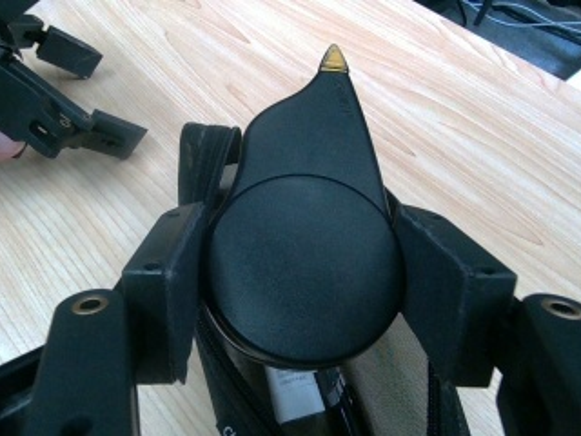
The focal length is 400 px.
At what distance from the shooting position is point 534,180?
0.30 m

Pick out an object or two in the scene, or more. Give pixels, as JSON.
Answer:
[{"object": "open black zip case", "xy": [275, 404]}]

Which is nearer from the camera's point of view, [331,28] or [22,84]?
[22,84]

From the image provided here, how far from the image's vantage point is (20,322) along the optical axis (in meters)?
0.19

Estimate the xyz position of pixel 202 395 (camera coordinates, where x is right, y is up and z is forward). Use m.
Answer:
(-0.042, -0.083, 0.181)

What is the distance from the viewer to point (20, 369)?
0.204ft

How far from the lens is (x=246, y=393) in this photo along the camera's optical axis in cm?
11.5

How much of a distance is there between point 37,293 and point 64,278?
15 millimetres

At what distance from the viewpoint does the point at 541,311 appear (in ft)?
0.23

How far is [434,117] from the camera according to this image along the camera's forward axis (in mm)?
322

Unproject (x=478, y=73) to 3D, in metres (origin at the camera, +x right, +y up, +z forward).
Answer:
(0.167, 0.129, 0.366)

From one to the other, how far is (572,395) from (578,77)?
1829 mm

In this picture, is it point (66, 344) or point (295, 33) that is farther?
point (295, 33)

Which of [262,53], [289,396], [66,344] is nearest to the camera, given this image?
[66,344]

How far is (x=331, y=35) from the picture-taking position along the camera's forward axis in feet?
1.22

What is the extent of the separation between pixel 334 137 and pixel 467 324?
6.0cm

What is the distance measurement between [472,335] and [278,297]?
4.0 centimetres

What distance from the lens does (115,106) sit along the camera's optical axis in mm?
281
